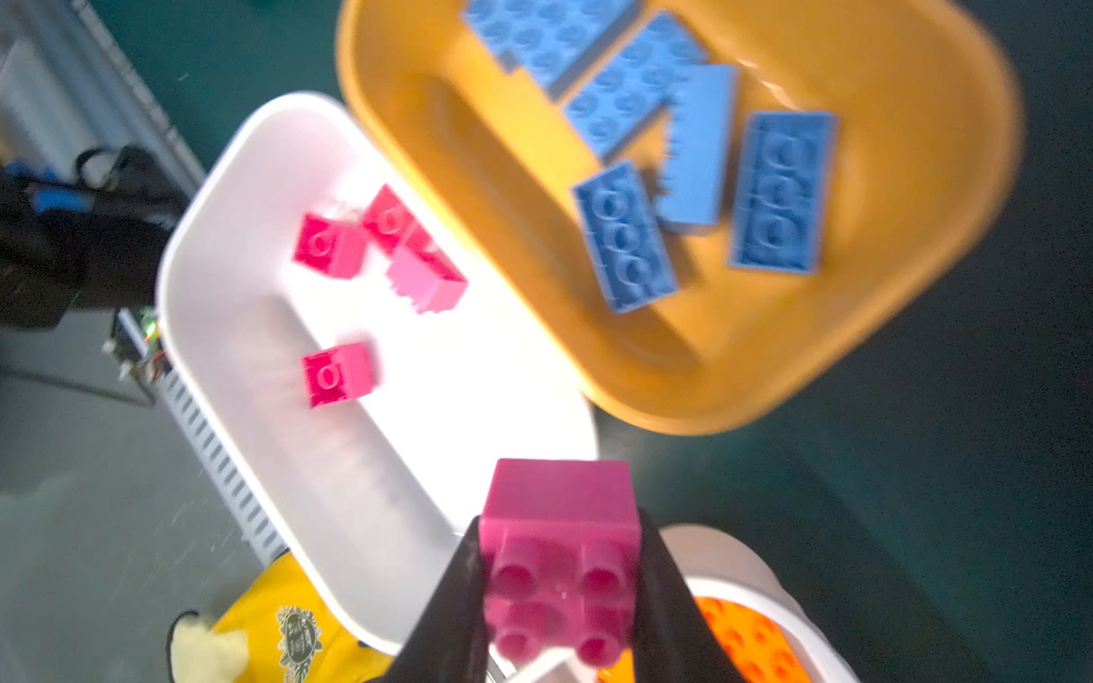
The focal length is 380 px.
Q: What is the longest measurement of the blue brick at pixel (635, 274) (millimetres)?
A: 65
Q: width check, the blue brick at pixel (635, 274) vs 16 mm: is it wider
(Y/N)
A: Y.
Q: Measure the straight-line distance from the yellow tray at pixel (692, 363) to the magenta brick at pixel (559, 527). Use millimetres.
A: 141
